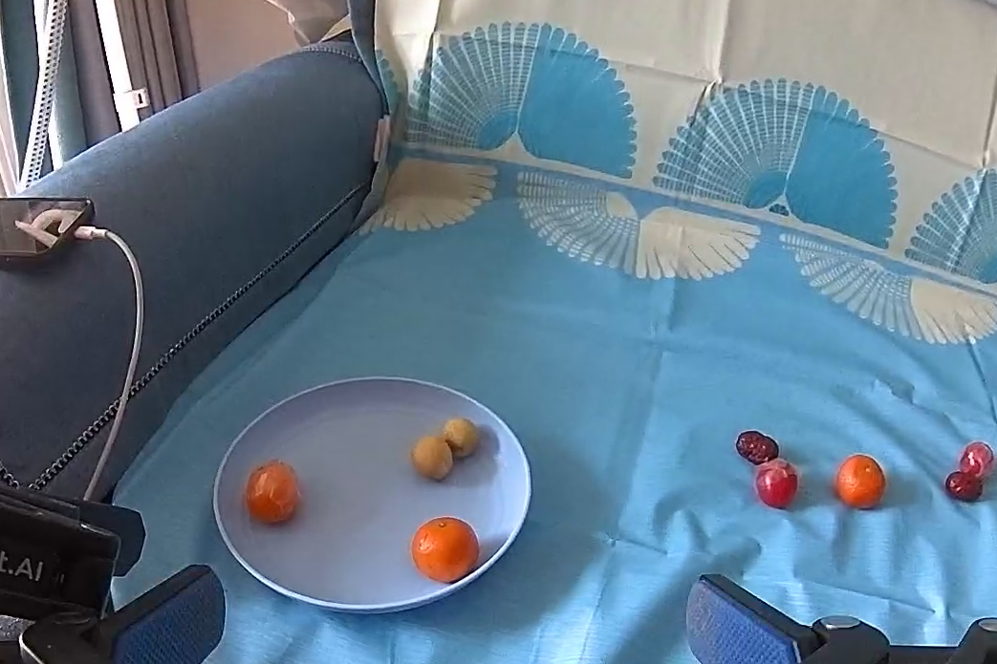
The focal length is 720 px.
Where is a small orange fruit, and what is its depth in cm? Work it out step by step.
Location: (444, 550)
Endpoints: (411, 549), (479, 549)
Apparent size = 479 - 411 = 68 px
Real size ≈ 3.9 cm
Depth = focal length · real size / apparent size = 720 · 3.9 / 68 = 41.3 cm
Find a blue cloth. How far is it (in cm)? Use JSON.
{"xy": [624, 382], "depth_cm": 56.0}
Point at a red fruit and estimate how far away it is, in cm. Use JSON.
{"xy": [778, 477], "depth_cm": 44.9}
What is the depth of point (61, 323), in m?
0.416
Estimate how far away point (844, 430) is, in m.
0.505
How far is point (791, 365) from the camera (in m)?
0.569
